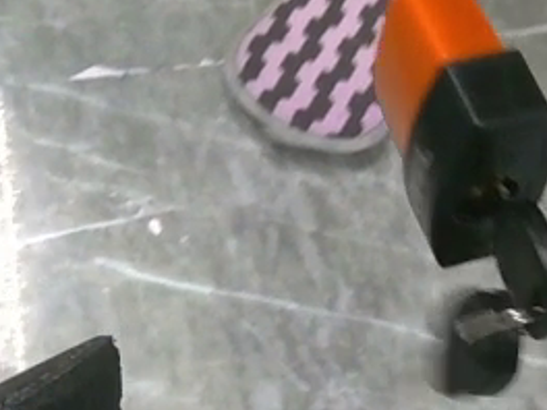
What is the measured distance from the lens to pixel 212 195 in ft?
1.37

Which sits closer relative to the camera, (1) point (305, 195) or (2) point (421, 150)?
(2) point (421, 150)

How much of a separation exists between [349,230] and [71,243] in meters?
0.14

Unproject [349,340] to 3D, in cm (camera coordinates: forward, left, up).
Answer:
(39.5, -3.7, -6.6)

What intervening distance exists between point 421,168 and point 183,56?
1.010 feet

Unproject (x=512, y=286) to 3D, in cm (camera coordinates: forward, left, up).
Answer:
(13.8, -4.2, -1.4)

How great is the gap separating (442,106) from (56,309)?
29.3 centimetres

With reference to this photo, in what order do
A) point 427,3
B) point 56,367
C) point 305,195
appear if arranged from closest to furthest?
point 56,367 < point 427,3 < point 305,195

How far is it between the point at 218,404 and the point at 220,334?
3.3 cm

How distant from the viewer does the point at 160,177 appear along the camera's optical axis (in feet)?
1.37

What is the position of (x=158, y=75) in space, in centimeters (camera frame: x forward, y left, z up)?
(43.6, 5.8, 6.6)

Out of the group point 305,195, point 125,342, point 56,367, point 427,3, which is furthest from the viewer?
point 305,195

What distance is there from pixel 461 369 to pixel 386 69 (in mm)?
62

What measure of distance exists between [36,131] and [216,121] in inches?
3.46

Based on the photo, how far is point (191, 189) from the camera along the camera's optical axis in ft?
1.37

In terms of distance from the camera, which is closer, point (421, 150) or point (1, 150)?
point (421, 150)

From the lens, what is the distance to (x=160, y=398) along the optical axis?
15.11 inches

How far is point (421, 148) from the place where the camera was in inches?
5.86

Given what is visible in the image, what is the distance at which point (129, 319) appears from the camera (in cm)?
39.5

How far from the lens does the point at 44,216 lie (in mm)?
411

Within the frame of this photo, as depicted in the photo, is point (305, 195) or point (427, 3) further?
point (305, 195)

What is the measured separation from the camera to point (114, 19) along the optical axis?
44.6 cm

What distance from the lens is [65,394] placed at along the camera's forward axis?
0.416 ft
